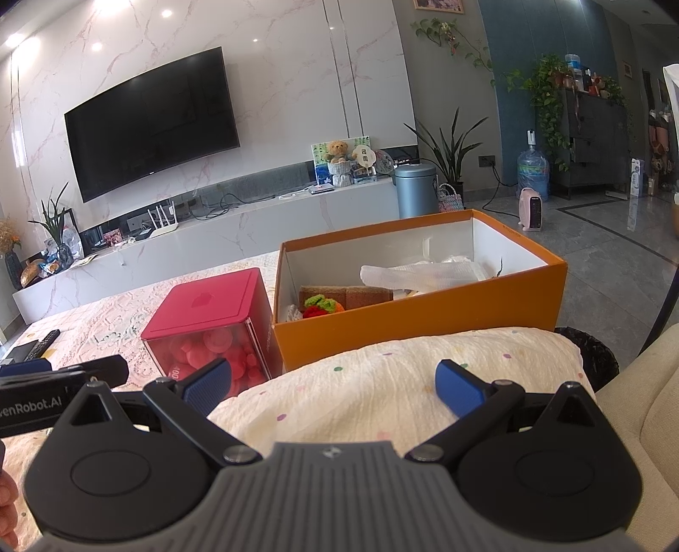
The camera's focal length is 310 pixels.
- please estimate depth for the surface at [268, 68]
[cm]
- approximately 162.0 cm
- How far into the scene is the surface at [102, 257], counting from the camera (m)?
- approximately 1.691 m
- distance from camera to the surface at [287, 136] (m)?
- approximately 1.841 m
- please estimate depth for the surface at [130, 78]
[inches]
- approximately 53.8 in
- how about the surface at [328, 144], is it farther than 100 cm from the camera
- yes
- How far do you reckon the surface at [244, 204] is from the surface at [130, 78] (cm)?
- approximately 120.3 cm
